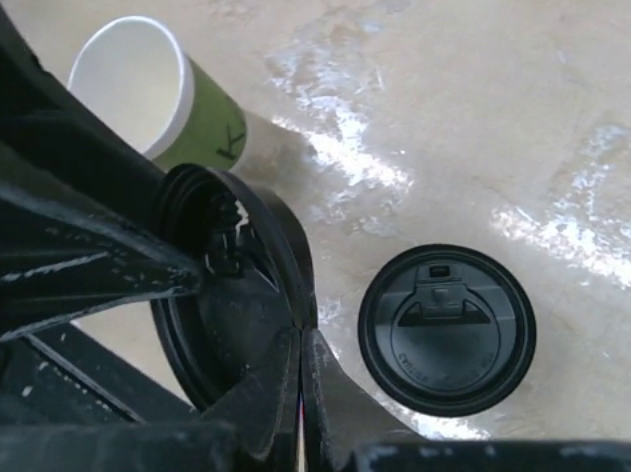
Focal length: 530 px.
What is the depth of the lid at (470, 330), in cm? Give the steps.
Real size ~ 9.1 cm
Edge pixels: (359, 330), (535, 330)
Size in the image = 535 - 359 = 176 px
Depth = focal length * real size / size in the image = 530 * 9.1 / 176 = 27.4 cm
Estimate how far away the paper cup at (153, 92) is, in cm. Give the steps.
Real size ~ 11.7 cm
Edge pixels: (92, 38), (234, 162)
Size in the image = sqrt((234 - 92)**2 + (162 - 38)**2) = 189 px
Depth = focal length * real size / size in the image = 530 * 11.7 / 189 = 32.8 cm
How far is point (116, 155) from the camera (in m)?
0.192
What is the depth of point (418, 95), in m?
0.353
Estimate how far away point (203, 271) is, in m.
0.186
